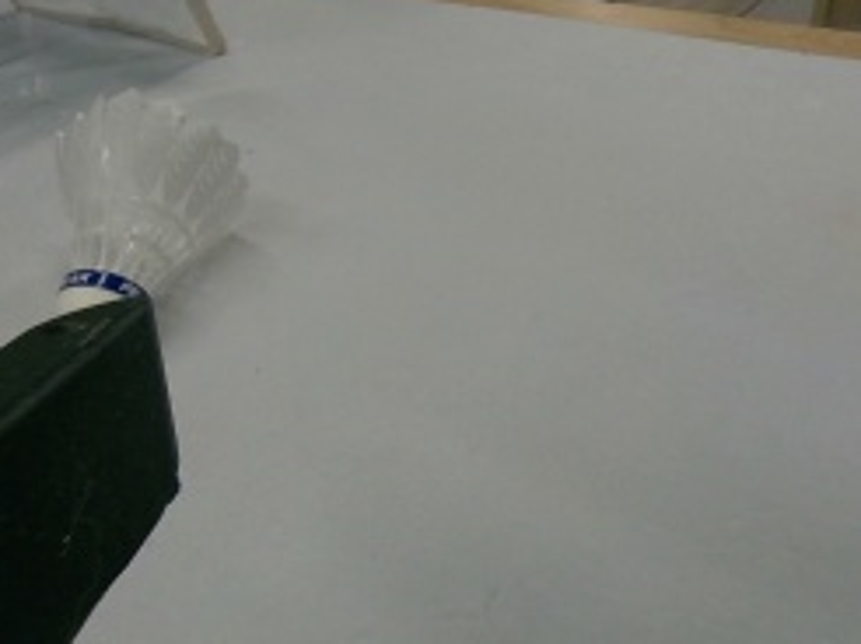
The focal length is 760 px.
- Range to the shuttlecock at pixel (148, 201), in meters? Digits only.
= 0.239
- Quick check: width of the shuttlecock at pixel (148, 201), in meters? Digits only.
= 0.057
